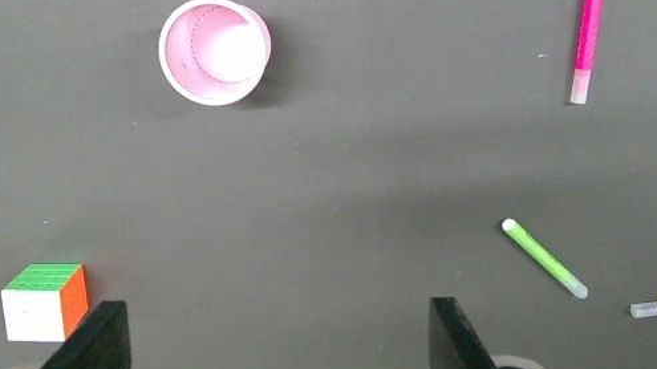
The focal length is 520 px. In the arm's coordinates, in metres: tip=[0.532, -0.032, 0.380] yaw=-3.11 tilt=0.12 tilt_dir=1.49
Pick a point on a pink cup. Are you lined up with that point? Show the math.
Pink cup: at (214, 49)
Going straight down, the gripper lands at: (308, 120)
Error right in the picture ≈ -0.095 m
Error up in the picture ≈ 0.076 m
Picture right, in the arm's axes = (cos(yaw), sin(yaw)) = (cos(-3.11), sin(-3.11)) = (-1.000, -0.032)
Picture up, in the arm's axes = (-sin(yaw), cos(yaw)) = (0.032, -1.000)
Move = error right * picture right + error up * picture up = -0.095 * (-1.000, -0.032) + 0.076 * (0.032, -1.000) = (0.097, -0.073) m
New position = tip + move = (0.532, -0.032) + (0.097, -0.073) = (0.629, -0.105) m
Distance to move = sqrt(0.097^2 + (-0.073)^2) = 0.121 m
Lined up (within 0.02 m)? 0.121 >= 0.02, so no
